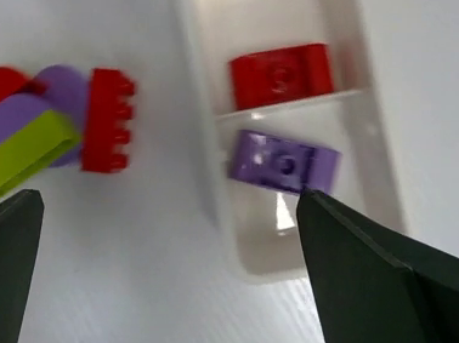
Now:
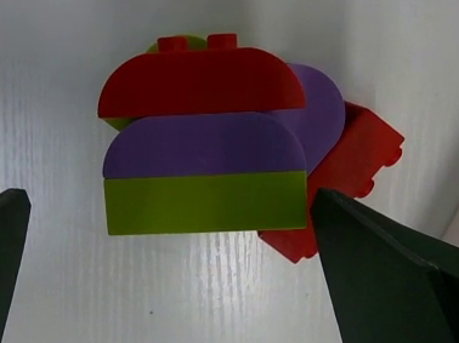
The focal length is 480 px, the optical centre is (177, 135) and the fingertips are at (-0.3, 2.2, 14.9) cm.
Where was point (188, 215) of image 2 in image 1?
[4, 169]
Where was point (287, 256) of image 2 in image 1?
[101, 171]
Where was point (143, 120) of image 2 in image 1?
out of view
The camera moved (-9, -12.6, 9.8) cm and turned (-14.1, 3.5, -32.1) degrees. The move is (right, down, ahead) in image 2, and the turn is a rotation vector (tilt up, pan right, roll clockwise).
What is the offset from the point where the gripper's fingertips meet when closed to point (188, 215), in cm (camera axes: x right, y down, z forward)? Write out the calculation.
Same point in image 1: (4, 169)
Lens distortion: small
With the camera's turn undone = (4, 169) rotated by (14.1, -3.5, 32.1) degrees = (7, -57)
Parallax in y = -57 - 215 = -272 px
Pixels from centre = -57 - 135 = -192 px
Depth = (focal length * move down - pixels from centre * move ahead) / parallax = (480 * (-12.6) - (-192) * 9.8) / (-272) = (-6048 - (-1881.6)) / (-272) = -4166.4 / (-272) = 15.3 cm
Right of the camera = (x - centre x) * depth / focal length = (188 - 177) * 15.3 / 480 = 0.4 cm
Down from the camera = (y - centre y) * depth / focal length = (215 - 135) * 15.3 / 480 = 2.5 cm
Offset = (right, down, depth) - fingertips = (0.4, 2.5, 15.3) - (-0.3, 2.2, 14.9) = (0.7, 0.3, 0.4) cm
Between the fingers? yes
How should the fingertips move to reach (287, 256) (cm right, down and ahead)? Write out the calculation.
Same point in image 1: (101, 171)
Lens distortion: small
With the camera's turn undone = (101, 171) rotated by (14.1, -3.5, 32.1) degrees = (95, 2)
Parallax in y = 2 - 256 = -254 px
Pixels from centre = 2 - 135 = -133 px
Depth = (focal length * move down - pixels from centre * move ahead) / parallax = (480 * (-12.6) - (-133) * 9.8) / (-254) = (-6048 - (-1303.4)) / (-254) = -4744.6 / (-254) = 18.7 cm
Right of the camera = (x - centre x) * depth / focal length = (287 - 177) * 18.7 / 480 = 4.3 cm
Down from the camera = (y - centre y) * depth / focal length = (256 - 135) * 18.7 / 480 = 4.7 cm
Offset = (right, down, depth) - fingertips = (4.3, 4.7, 18.7) - (-0.3, 2.2, 14.9) = (4.6, 2.5, 3.8) cm
Between the fingers? no
